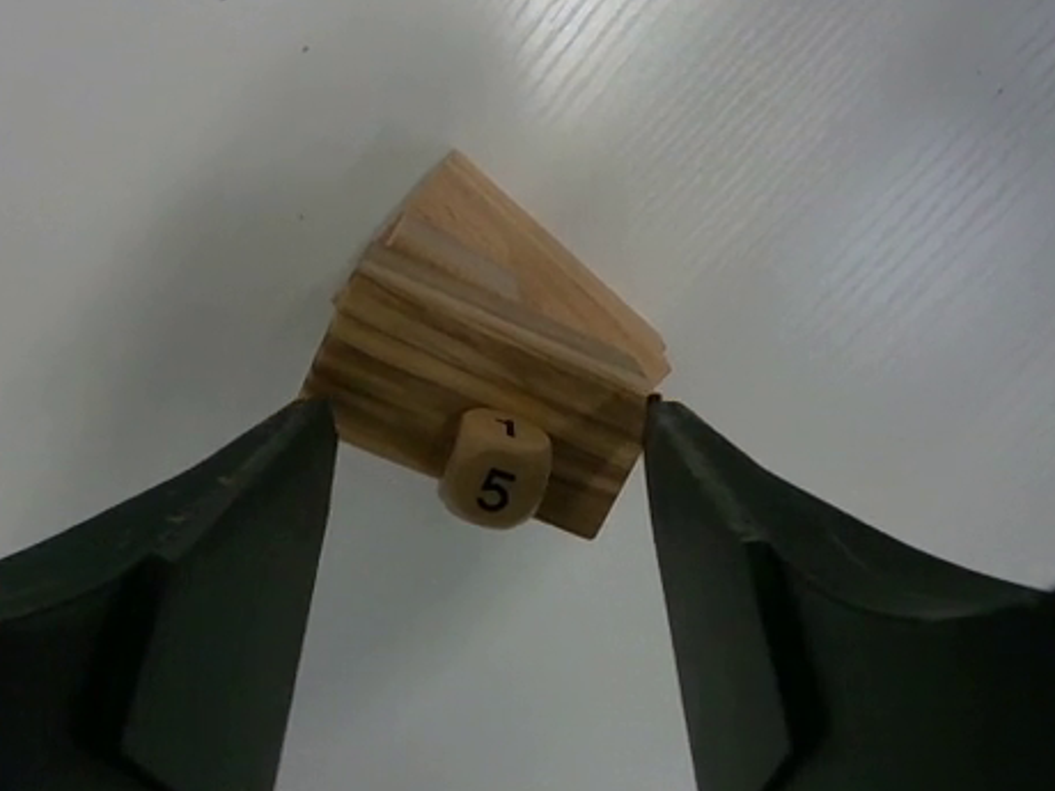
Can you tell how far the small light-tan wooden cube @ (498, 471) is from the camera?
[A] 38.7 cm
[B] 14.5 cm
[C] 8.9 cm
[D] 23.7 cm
[B] 14.5 cm
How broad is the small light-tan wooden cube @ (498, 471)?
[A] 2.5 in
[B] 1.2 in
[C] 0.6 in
[C] 0.6 in
